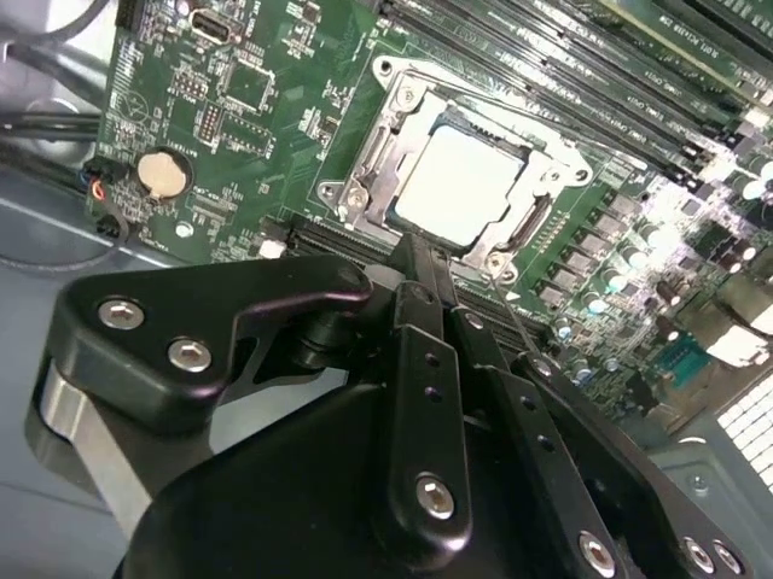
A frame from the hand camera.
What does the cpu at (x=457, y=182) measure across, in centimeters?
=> 4.4 cm
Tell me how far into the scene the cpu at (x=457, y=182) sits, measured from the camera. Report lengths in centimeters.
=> 20.1 cm
